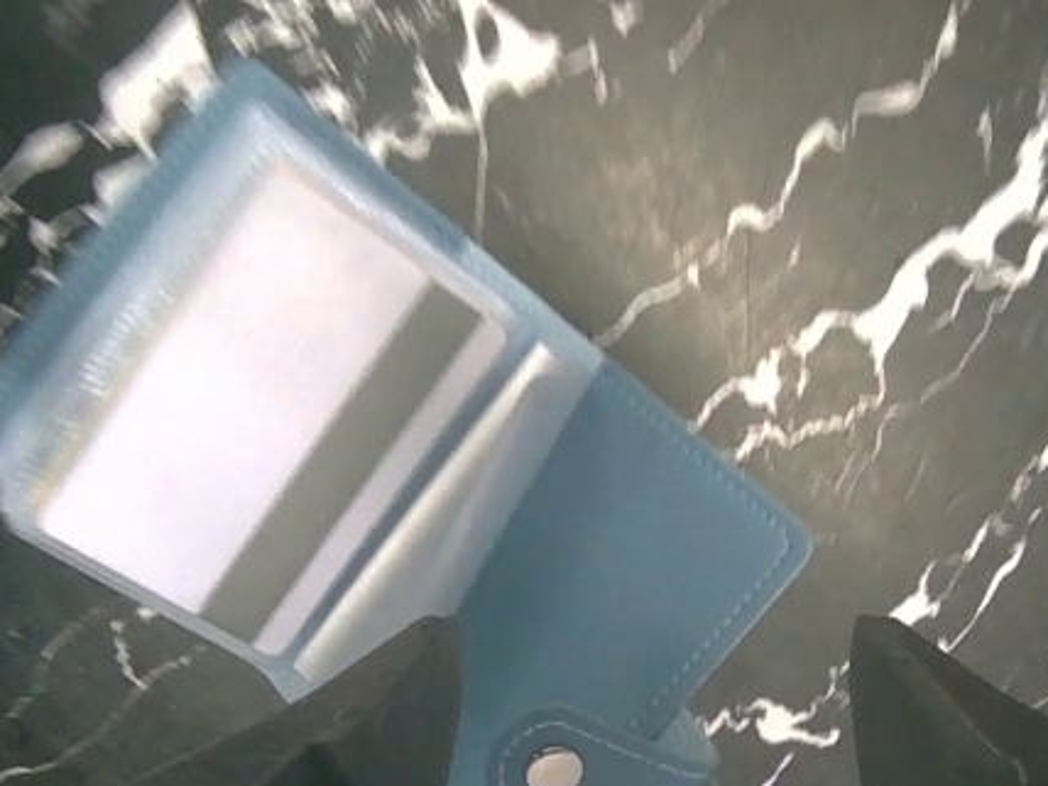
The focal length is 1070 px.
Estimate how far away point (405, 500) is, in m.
0.22
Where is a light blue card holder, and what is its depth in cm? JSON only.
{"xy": [295, 422], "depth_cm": 21.1}
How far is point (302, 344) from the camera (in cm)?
20.7
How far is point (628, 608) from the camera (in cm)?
19.2
